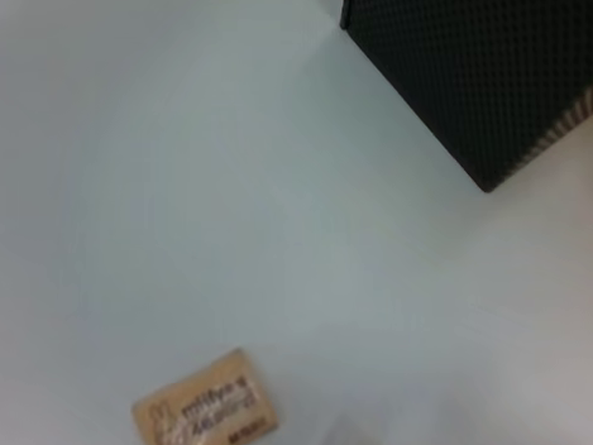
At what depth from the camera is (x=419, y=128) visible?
229mm

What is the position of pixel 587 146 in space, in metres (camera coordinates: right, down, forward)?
(0.087, -0.023, 0.230)

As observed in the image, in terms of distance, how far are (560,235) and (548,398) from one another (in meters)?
0.05

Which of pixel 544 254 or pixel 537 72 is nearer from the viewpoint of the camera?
pixel 537 72

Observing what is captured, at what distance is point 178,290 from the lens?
0.21 meters

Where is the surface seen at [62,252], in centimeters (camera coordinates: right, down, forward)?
(-6.5, 0.8, 21.3)

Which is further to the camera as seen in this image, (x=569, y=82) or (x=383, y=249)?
(x=383, y=249)

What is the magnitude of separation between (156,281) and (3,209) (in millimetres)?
48

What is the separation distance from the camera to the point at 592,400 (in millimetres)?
209

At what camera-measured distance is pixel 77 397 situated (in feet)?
0.67

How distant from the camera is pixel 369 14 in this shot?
0.698 ft

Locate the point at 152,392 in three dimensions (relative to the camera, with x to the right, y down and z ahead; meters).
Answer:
(-0.038, 0.045, 0.204)

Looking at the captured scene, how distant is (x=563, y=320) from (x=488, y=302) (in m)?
0.02

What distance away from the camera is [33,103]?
0.23m

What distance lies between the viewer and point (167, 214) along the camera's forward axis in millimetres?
218

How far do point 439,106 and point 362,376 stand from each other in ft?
0.25

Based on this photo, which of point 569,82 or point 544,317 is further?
point 544,317

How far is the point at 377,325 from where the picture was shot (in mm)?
212

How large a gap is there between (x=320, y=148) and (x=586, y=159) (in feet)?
0.26

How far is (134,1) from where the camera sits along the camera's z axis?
23.6 centimetres

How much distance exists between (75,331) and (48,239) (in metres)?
0.03
